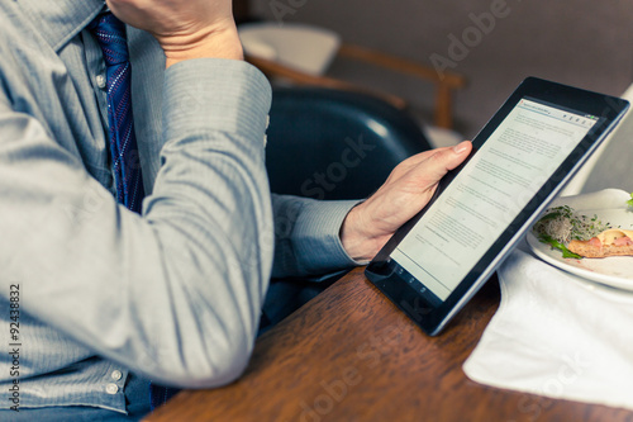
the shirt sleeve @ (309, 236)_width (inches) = 4.3
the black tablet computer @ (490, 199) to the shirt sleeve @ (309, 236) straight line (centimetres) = 25.9
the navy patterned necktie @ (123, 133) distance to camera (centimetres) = 92.7
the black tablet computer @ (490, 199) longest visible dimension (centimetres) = 27.5
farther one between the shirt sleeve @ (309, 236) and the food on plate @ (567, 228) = shirt sleeve
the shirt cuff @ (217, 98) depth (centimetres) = 81.4
